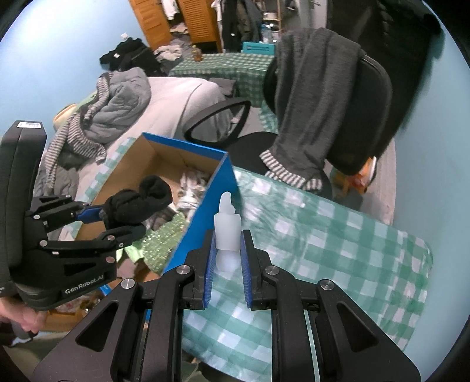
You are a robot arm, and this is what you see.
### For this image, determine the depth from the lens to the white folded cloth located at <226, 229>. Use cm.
11.4 centimeters

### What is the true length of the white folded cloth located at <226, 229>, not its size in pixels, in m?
0.060 meters

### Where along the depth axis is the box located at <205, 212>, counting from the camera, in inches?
10.7 inches

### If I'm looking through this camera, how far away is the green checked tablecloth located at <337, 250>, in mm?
275 millimeters

